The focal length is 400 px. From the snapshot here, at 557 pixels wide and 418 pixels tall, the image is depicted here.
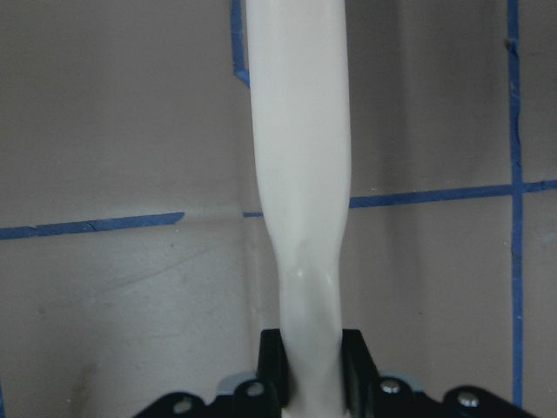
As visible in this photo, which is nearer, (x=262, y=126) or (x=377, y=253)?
(x=262, y=126)

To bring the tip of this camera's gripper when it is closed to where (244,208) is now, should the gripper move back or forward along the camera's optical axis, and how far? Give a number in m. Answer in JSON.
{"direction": "forward", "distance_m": 0.196}

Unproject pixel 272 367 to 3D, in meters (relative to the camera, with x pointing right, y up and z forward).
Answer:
(-0.002, -0.051, 0.129)

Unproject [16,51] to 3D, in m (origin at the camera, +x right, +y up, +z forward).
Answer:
(-0.221, 0.132, 0.337)

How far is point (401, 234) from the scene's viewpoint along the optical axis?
1.192 feet

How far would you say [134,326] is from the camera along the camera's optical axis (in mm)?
362

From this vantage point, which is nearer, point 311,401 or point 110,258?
point 311,401

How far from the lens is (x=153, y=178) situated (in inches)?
13.82

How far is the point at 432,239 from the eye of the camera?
1.197ft

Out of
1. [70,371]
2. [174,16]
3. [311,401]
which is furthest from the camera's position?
[70,371]

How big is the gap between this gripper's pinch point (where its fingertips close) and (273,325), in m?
0.212

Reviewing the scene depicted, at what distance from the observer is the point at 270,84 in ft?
0.493

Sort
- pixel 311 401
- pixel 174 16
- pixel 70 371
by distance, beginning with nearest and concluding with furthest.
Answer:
pixel 311 401, pixel 174 16, pixel 70 371

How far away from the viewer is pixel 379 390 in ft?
0.367

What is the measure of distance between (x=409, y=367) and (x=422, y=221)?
0.136 metres

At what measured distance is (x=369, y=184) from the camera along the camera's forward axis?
1.174 ft

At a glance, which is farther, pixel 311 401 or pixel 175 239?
pixel 175 239

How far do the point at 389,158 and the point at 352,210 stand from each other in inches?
2.22

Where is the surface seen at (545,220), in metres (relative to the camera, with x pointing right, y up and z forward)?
(0.241, -0.011, 0.368)

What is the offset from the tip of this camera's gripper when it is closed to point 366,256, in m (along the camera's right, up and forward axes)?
(0.066, 0.015, 0.204)

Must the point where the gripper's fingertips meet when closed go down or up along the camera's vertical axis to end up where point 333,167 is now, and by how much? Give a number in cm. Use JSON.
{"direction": "up", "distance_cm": 7.3}

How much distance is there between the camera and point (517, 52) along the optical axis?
1.152 feet

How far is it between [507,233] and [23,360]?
45.1cm

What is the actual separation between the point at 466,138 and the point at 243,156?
0.197 meters

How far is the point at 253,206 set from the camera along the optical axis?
0.356 meters

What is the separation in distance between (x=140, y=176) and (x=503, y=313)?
351 millimetres

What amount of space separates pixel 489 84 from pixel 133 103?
309mm
